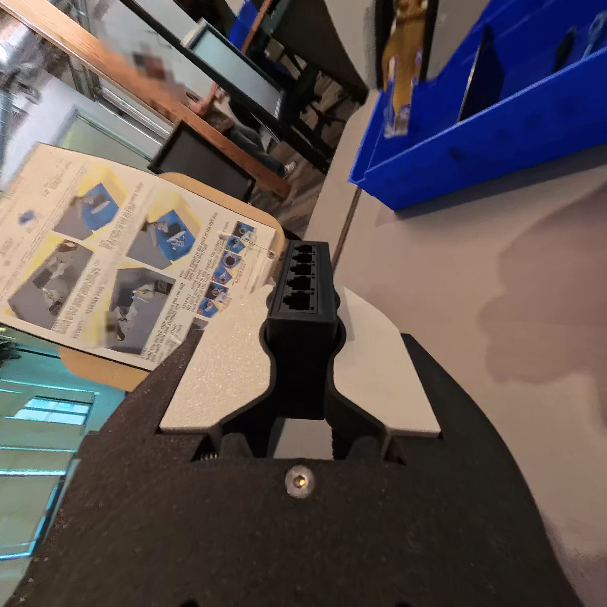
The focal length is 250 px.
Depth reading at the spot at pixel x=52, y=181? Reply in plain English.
The spot at pixel x=52, y=181 sits about 0.406 metres away.
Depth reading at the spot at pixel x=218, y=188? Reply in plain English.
The spot at pixel x=218, y=188 sits about 0.899 metres away.
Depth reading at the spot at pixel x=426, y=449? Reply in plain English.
The spot at pixel x=426, y=449 sits about 0.059 metres away.
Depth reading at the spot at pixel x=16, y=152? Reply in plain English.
The spot at pixel x=16, y=152 sits about 2.740 metres away.
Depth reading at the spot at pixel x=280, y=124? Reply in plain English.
The spot at pixel x=280, y=124 sits about 0.828 metres away.
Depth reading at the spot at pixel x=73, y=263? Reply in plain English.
The spot at pixel x=73, y=263 sits about 0.372 metres away.
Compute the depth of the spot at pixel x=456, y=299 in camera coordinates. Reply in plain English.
Around 0.297 metres.
